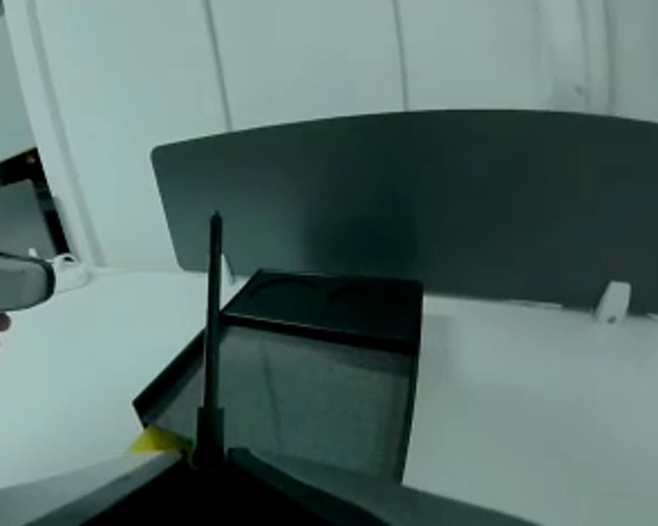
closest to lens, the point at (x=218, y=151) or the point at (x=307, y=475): the point at (x=307, y=475)
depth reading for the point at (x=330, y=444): 22 centimeters
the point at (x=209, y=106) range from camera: 57 centimeters
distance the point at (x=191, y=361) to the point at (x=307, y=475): 24 centimeters
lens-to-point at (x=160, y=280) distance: 60 centimeters
